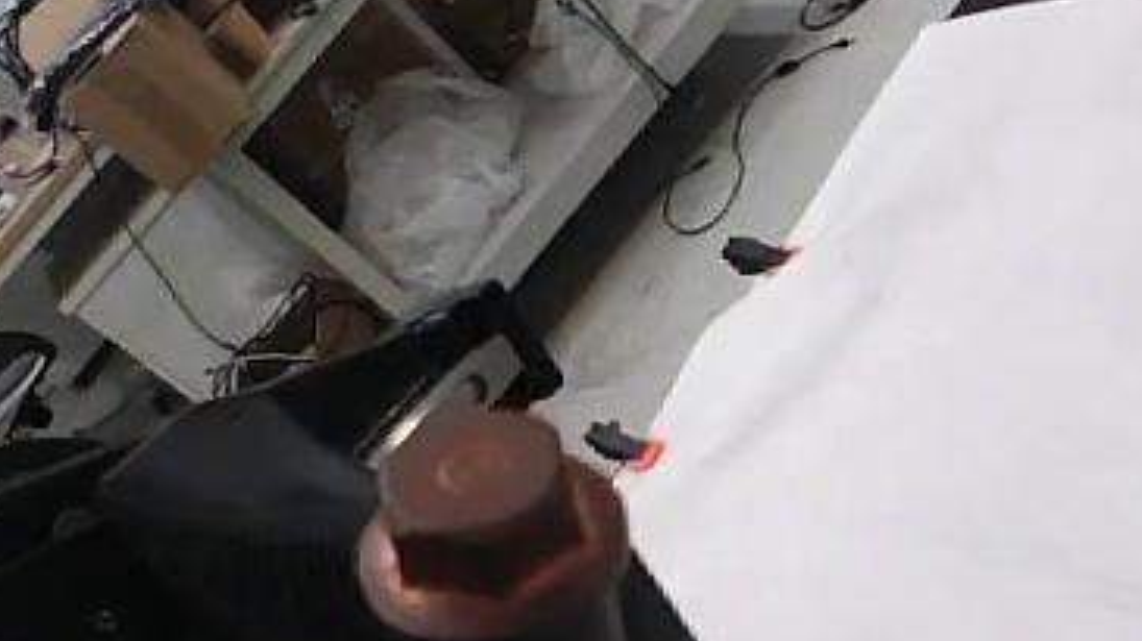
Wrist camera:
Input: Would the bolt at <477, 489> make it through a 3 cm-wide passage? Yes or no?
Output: Yes
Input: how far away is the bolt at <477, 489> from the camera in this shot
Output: About 11.5 cm
